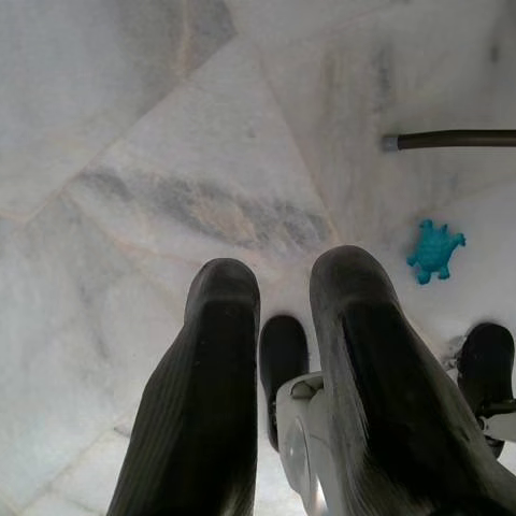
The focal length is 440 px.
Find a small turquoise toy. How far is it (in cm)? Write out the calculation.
Position in the image: (435, 248)
Opposite edges: (425, 283), (445, 224)
Span in the image = sqrt((445 - 425)**2 + (283 - 224)**2) = 62 px
Physical span ~ 9.2 cm
Distance = focal length * physical span / span in the image = 440 * 9.2 / 62 = 65.3 cm
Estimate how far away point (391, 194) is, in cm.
65.8
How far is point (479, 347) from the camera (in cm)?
63.1
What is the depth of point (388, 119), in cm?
66.3
